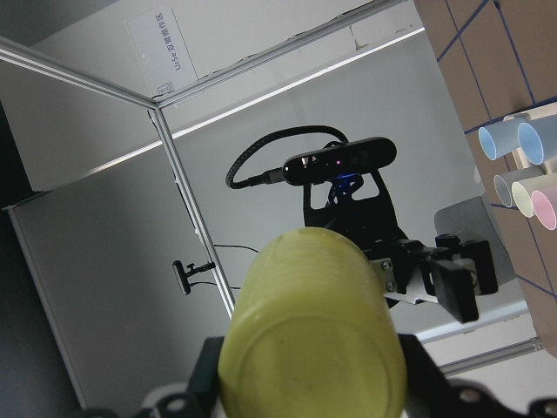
Prompt: What's the depth of point [165, 337] in this frame?
Response: 2.81 m

Prompt: What's the depth of point [57, 254] in this frame?
Response: 2.89 m

Prompt: What's the depth of point [312, 52] in this frame?
Response: 2.55 m

Prompt: What's the depth of point [427, 406] in this frame?
Response: 0.12 m

Prompt: What's the depth of point [527, 241] in this frame?
Response: 1.08 m

Prompt: What's the depth of point [481, 98] in this frame?
Response: 1.03 m

Prompt: What's the camera's distance to point [83, 293]?
Response: 2.89 m

Prompt: How far from point [481, 98] is point [57, 254]?
Response: 2.88 m

